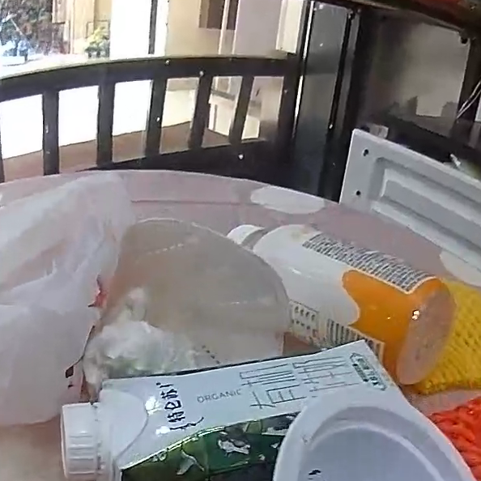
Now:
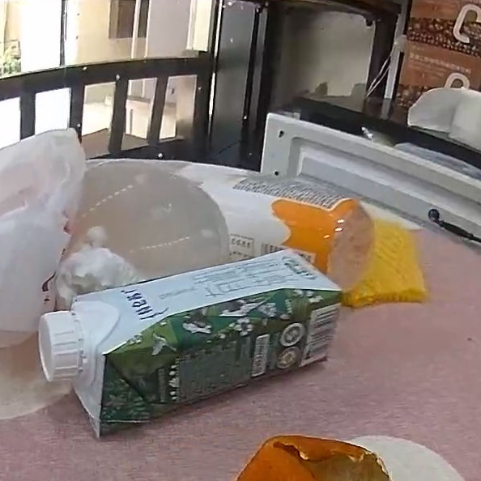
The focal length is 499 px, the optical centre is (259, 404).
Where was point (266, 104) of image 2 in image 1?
[353, 113]
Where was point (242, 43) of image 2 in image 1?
[332, 47]
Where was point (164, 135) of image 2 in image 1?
[247, 135]
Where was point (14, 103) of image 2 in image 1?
[93, 91]
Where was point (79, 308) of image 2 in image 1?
[105, 399]
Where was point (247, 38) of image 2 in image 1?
[337, 43]
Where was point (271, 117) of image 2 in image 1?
[357, 134]
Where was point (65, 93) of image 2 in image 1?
[146, 85]
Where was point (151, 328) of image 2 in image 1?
[180, 444]
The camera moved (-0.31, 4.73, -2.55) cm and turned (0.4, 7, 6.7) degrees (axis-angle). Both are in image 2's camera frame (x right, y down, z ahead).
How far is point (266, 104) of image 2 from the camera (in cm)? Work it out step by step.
In image 1: (353, 113)
Lens distortion: too large to triangulate
Depth by eye ≈ 123.8 cm
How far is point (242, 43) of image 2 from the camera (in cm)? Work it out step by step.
In image 1: (332, 47)
Lens distortion: too large to triangulate
Depth by eye ≈ 112.3 cm
